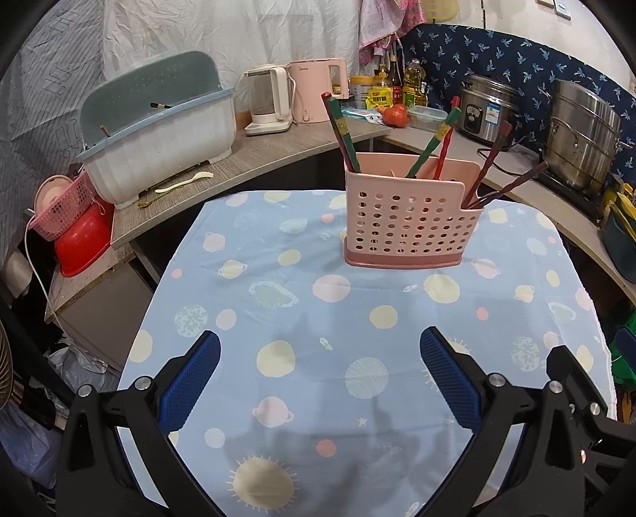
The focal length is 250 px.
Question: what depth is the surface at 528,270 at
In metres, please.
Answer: 0.293 m

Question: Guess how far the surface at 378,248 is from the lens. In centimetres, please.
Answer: 32.2 cm

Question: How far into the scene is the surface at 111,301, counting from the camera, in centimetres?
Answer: 44.2 cm

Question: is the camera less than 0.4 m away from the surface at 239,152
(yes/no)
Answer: no

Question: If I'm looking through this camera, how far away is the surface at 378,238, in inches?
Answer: 12.2 in

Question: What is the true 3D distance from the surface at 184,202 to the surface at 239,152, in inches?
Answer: 9.2 in

